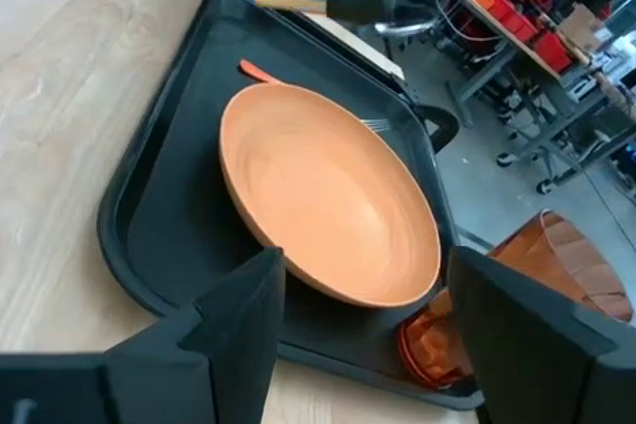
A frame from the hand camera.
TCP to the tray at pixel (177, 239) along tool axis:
17 cm.
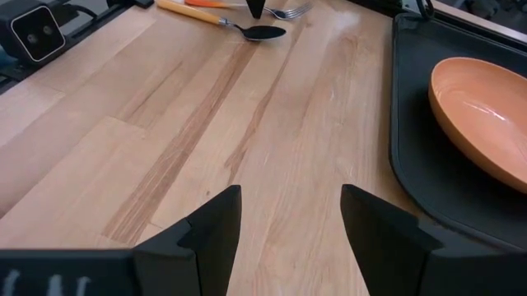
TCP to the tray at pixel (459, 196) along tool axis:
16 cm.
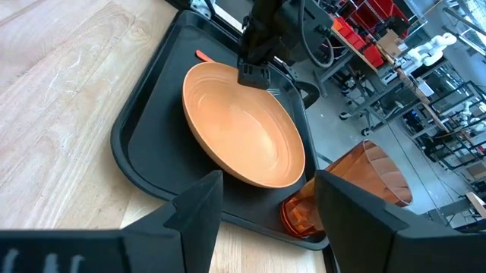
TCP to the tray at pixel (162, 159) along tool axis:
17 cm.
